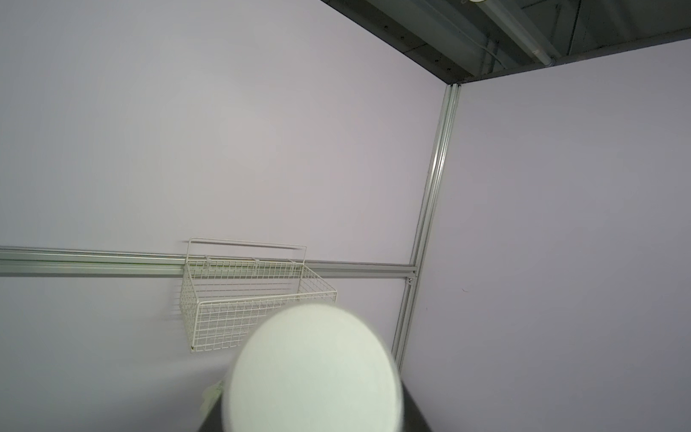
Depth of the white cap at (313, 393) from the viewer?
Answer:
It's about 6.3 centimetres away.
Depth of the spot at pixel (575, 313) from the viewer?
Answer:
It's about 67.6 centimetres away.
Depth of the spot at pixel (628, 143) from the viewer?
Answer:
It's about 64.5 centimetres away.
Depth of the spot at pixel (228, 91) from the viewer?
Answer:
It's about 53.6 centimetres away.
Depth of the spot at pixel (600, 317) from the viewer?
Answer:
It's about 64.6 centimetres away.
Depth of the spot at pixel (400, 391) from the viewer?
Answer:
It's about 7.1 centimetres away.
